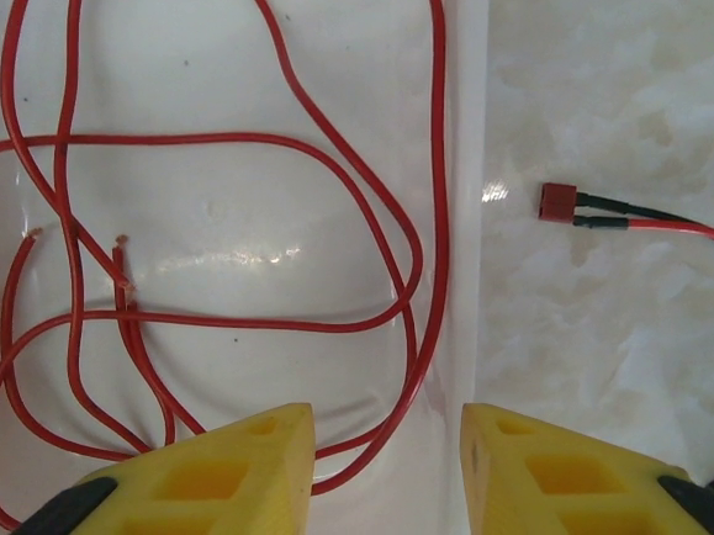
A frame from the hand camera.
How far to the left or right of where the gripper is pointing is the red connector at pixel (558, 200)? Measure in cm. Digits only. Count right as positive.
6.0
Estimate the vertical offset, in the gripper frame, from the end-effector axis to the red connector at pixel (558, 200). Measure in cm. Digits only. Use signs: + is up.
1.3
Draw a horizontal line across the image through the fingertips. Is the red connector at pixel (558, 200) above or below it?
above
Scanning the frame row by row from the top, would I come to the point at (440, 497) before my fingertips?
no
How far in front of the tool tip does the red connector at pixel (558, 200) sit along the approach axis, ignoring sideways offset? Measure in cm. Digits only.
8.8
